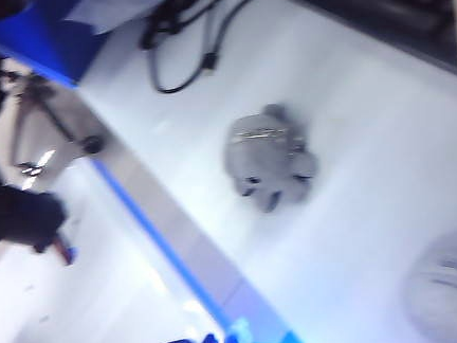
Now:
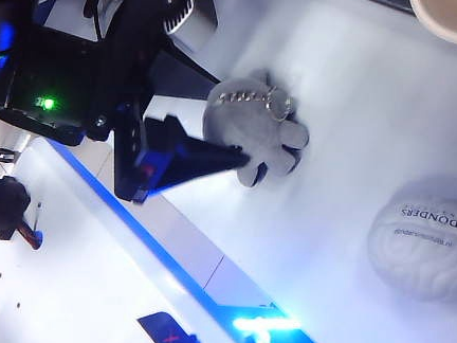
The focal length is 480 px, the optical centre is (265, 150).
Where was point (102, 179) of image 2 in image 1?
[139, 202]
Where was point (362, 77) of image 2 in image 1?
[405, 129]
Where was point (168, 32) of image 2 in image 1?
moved
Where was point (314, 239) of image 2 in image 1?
[347, 280]
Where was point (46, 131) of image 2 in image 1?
moved
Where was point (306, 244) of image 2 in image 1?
[338, 284]
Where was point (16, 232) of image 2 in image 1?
[51, 246]
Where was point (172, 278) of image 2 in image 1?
[202, 306]
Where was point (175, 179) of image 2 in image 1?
moved
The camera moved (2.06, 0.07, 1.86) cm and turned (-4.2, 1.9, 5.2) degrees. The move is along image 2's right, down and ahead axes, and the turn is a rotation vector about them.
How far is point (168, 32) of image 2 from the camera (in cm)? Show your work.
Same point in image 1: it moved, so can't triangulate
Depth ≈ 26.1 cm
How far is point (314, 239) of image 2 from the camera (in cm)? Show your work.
Same point in image 1: (347, 280)
Lens distortion: small
With the camera's turn undone = (347, 280) rotated by (4.2, -1.9, -5.2) degrees = (339, 235)
Parallax in x = 339 − 314 = 25 px
Pixels from centre = 339 − 265 = 74 px
Depth = (focal length × move right − pixels from centre × move ahead) ÷ parallax = (480 × 2.06 − 74 × 1.86) ÷ 25 = (988.8 − 137.64) ÷ 25 = 851.16 ÷ 25 = 34.0 cm
